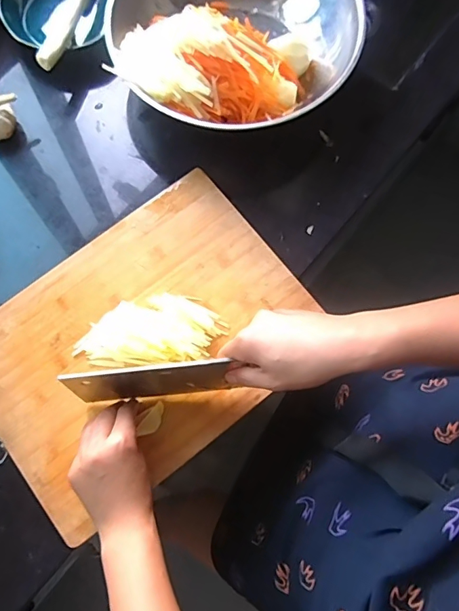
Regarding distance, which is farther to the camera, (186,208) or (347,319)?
(186,208)

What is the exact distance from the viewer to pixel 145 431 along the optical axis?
0.464 metres

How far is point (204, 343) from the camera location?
0.491 meters

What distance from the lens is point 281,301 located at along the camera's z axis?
0.527m

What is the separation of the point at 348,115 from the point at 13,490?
0.607 metres

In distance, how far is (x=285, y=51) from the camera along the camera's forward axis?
61.0 centimetres

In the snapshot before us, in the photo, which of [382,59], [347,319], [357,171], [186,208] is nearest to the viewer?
[347,319]

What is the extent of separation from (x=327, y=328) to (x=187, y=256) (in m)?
0.222

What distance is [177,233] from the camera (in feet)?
1.782

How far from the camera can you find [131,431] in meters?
0.406

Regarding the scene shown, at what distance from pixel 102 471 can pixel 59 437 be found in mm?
110

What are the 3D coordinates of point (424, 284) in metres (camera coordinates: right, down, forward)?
(0.627, -0.057, 1.533)

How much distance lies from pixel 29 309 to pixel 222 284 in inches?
8.91

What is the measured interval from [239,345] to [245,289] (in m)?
0.149

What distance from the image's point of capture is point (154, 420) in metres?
0.470

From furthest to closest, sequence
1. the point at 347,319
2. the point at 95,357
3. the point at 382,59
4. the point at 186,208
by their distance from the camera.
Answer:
1. the point at 382,59
2. the point at 186,208
3. the point at 95,357
4. the point at 347,319

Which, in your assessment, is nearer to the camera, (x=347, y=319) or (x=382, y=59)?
(x=347, y=319)

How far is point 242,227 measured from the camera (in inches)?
21.80

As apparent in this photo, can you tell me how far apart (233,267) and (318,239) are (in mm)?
117

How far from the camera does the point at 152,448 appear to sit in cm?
46.1

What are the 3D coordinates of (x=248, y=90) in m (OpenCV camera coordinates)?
(0.019, -0.255, 0.575)

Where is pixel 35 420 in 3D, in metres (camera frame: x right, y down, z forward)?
(-0.213, 0.128, 0.467)

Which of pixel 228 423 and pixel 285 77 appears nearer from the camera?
pixel 228 423
